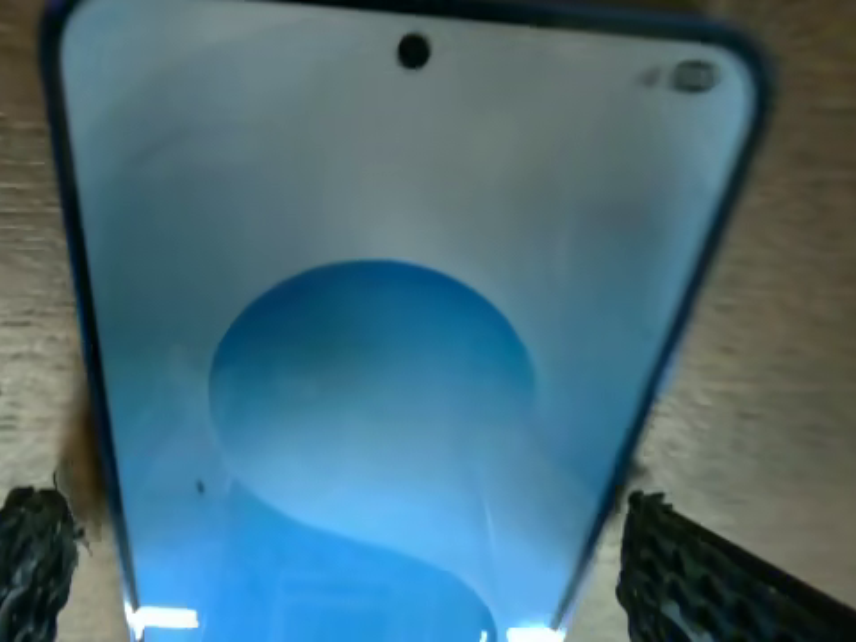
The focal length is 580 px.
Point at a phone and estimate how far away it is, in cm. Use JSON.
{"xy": [400, 193], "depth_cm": 6.9}
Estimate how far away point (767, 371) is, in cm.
8.7
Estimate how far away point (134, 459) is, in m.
0.090
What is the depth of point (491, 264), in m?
0.074
